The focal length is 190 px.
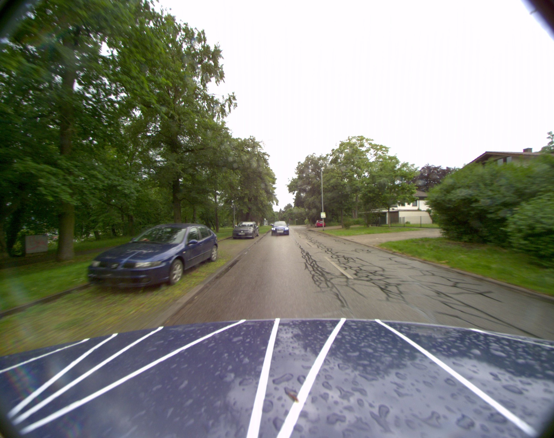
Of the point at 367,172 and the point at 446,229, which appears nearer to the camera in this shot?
the point at 446,229

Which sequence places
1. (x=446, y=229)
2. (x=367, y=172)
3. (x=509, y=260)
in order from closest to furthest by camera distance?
(x=509, y=260) → (x=446, y=229) → (x=367, y=172)

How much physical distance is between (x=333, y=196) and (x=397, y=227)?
920 cm

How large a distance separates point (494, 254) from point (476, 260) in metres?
1.64

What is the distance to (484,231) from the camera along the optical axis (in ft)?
32.1

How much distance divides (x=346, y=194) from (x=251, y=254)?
68.3 ft

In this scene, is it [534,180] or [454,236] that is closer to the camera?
[534,180]

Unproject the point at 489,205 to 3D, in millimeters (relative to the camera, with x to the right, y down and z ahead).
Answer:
(7619, -562, 7020)

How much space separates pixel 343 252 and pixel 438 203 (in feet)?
17.8

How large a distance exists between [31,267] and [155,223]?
32700 millimetres

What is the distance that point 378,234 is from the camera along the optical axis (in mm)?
18857

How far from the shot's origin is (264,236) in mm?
19972

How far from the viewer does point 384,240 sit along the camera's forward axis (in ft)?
47.4

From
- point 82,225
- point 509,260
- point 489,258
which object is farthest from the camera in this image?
point 82,225

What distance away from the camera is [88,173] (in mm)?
8636

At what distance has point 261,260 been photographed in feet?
26.8

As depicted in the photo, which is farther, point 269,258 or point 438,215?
point 438,215

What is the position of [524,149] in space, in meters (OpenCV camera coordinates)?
(33.17, -9.66, 26.15)

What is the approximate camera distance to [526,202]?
6.48 meters

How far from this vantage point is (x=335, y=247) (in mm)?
11573

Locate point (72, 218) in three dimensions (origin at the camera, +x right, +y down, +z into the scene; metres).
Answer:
(-10.48, -0.16, 9.90)

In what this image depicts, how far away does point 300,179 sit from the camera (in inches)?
1751

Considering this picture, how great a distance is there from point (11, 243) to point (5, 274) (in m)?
7.26
